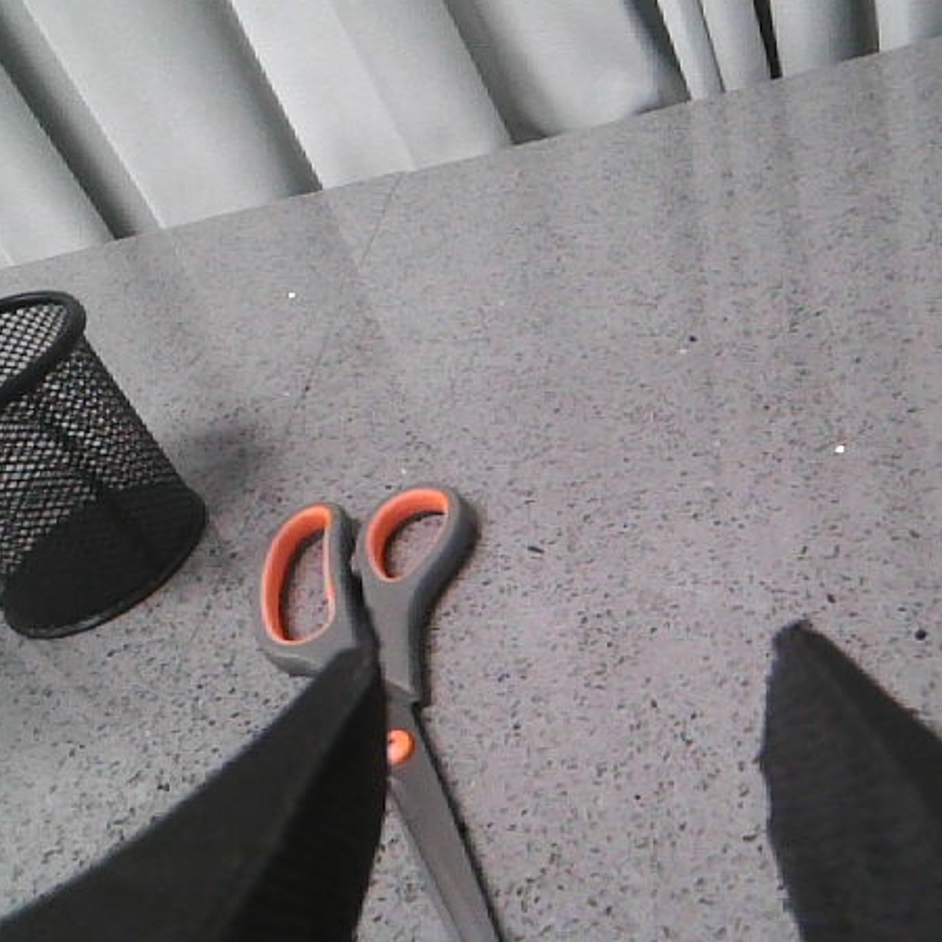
viewer distance to the scissors at (379, 614) = 32 cm
sideways move to the scissors at (379, 614) = 6 cm left
